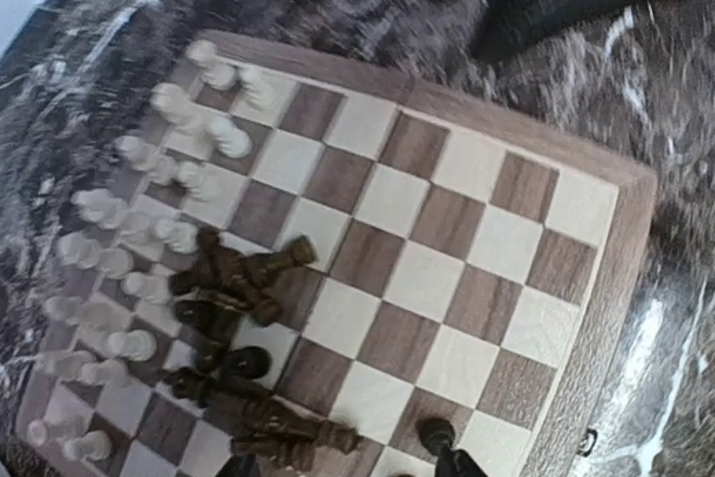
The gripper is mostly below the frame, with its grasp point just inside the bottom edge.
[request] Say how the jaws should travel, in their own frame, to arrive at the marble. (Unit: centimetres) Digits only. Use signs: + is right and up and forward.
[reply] [21.7, 7.2, 19.7]
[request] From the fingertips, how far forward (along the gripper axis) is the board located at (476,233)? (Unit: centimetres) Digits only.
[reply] 13.4
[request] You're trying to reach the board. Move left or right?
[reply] right
